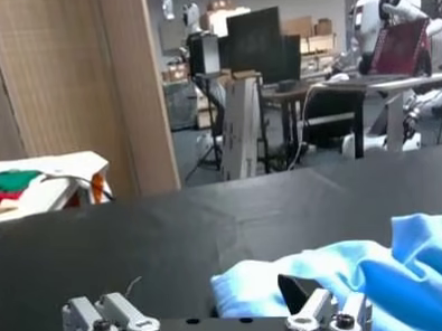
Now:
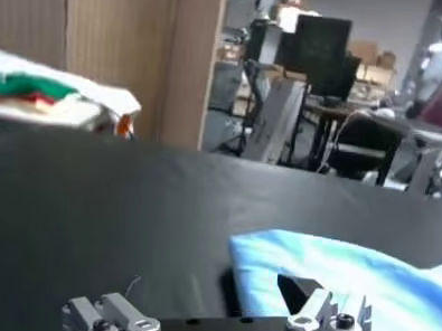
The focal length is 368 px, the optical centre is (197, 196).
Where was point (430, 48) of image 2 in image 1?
[358, 3]
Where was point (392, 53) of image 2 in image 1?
[326, 18]
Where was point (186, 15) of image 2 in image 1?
[120, 58]
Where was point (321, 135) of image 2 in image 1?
[289, 118]
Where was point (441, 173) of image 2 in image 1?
[412, 115]
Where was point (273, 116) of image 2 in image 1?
[237, 119]
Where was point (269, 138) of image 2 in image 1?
[240, 140]
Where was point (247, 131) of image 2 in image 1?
[219, 140]
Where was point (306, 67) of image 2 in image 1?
[250, 63]
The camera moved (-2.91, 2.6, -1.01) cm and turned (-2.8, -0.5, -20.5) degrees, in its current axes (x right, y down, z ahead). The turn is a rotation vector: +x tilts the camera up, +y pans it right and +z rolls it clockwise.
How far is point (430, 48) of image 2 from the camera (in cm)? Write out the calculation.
In image 1: (358, 3)
Lens distortion: small
Without the rotation = (358, 3) rotated by (2.8, 0.5, 20.5) degrees = (428, 51)
Shift in y = 51 - 48 = 3 px, too small to triangulate
Depth by eye: about 254.1 cm
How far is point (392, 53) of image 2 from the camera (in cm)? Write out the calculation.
In image 1: (326, 18)
Lens distortion: small
Without the rotation = (326, 18) rotated by (2.8, 0.5, 20.5) degrees = (391, 54)
Shift in x = 391 - 392 = -1 px, too small to triangulate
Depth by eye: about 591.0 cm
